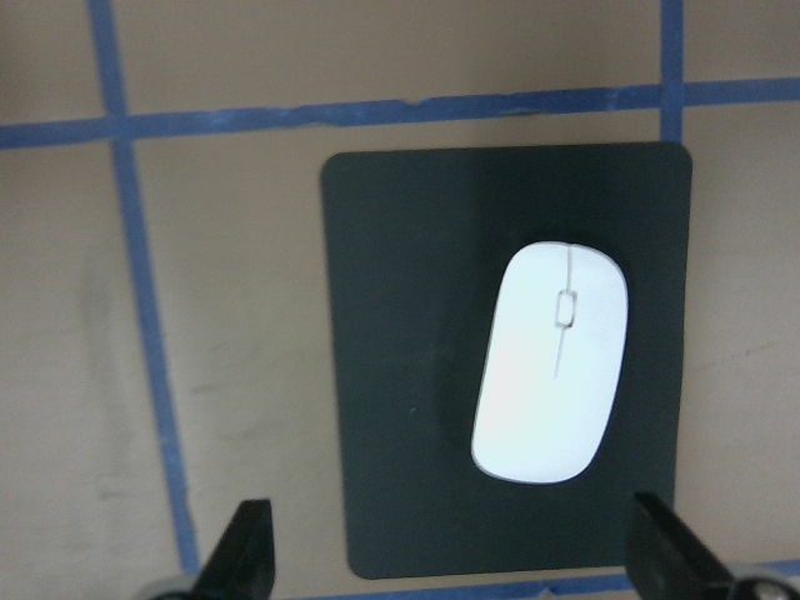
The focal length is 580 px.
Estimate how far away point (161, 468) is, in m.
0.277
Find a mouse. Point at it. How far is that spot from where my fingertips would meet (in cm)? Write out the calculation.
Where the fingertips would meet: at (445, 509), depth ≈ 16.0 cm
Mouse: at (559, 324), depth ≈ 24.8 cm
Forward = object depth - fingertip depth = 24.8 - 16.0 = 8.8 cm
Right of the fingertips ≈ 5.5 cm
Down from the fingertips ≈ -4.7 cm
Distance = sqrt(forward^2 + right^2 + down^2) = sqrt(8.8^2 + 5.5^2 + (-4.7)^2) = 11.4 cm
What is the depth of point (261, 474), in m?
0.279
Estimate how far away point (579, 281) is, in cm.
24.8
